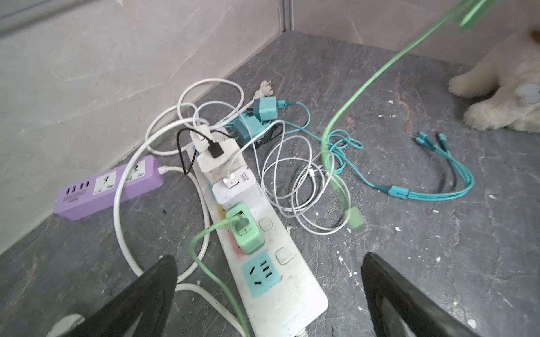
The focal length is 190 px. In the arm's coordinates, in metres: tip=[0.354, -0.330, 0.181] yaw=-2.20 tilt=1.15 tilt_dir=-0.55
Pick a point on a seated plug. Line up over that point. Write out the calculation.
Seated plug: at (245, 233)
Where the gripper would land: (289, 297)
Gap right in the picture ≈ -0.037 m
Gap up in the picture ≈ 0.047 m
Picture right, in the arm's axes = (cos(yaw), sin(yaw)) = (cos(-2.20), sin(-2.20)) = (-0.589, -0.808)
Picture up, in the arm's axes = (-sin(yaw), cos(yaw)) = (0.808, -0.589)
Move = gap right · picture right + gap up · picture up = -0.037 · (-0.589, -0.808) + 0.047 · (0.808, -0.589) = (0.060, 0.002) m
Target = tip + move = (0.354, -0.330) + (0.060, 0.002) = (0.414, -0.328) m
Length of the move = √(0.060² + 0.002²) = 0.060 m
Lined up to begin with (within 0.02 m)? 0.060 ≥ 0.02, so no
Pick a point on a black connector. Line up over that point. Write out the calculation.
Black connector: at (215, 150)
Where the gripper would land: (289, 297)
Gap right in the picture ≈ -0.075 m
Gap up in the picture ≈ 0.137 m
Picture right, in the arm's axes = (cos(yaw), sin(yaw)) = (cos(-2.20), sin(-2.20)) = (-0.589, -0.808)
Picture up, in the arm's axes = (-sin(yaw), cos(yaw)) = (0.808, -0.589)
Move = gap right · picture right + gap up · picture up = -0.075 · (-0.589, -0.808) + 0.137 · (0.808, -0.589) = (0.155, -0.020) m
Target = tip + move = (0.354, -0.330) + (0.155, -0.020) = (0.509, -0.350) m
Length of the move = √(0.155² + (-0.020)²) = 0.156 m
Lined up to begin with (within 0.02 m)? 0.156 ≥ 0.02, so no
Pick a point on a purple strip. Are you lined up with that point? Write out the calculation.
Purple strip: at (107, 187)
Where the gripper would land: (289, 297)
Gap right in the picture ≈ -0.286 m
Gap up in the picture ≈ 0.145 m
Picture right, in the arm's axes = (cos(yaw), sin(yaw)) = (cos(-2.20), sin(-2.20)) = (-0.589, -0.808)
Picture up, in the arm's axes = (-sin(yaw), cos(yaw)) = (0.808, -0.589)
Move = gap right · picture right + gap up · picture up = -0.286 · (-0.589, -0.808) + 0.145 · (0.808, -0.589) = (0.286, 0.146) m
Target = tip + move = (0.354, -0.330) + (0.286, 0.146) = (0.640, -0.184) m
Length of the move = √(0.286² + 0.146²) = 0.321 m
Lined up (within 0.02 m)? 0.321 ≥ 0.02, so no
